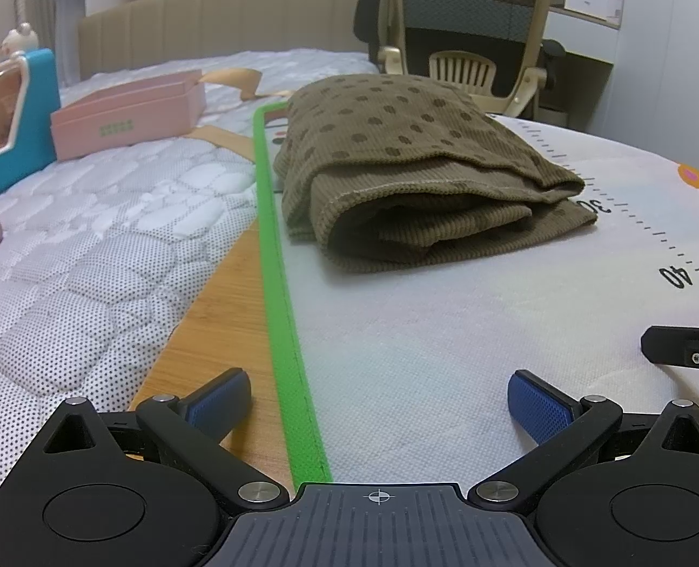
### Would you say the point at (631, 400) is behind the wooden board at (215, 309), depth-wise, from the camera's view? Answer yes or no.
no

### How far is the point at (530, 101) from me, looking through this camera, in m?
That's 1.01 metres.

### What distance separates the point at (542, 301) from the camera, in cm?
About 19 centimetres.

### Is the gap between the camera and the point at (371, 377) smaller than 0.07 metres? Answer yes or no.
no

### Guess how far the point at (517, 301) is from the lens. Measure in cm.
19 centimetres from the camera.

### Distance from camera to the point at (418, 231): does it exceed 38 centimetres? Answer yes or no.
no

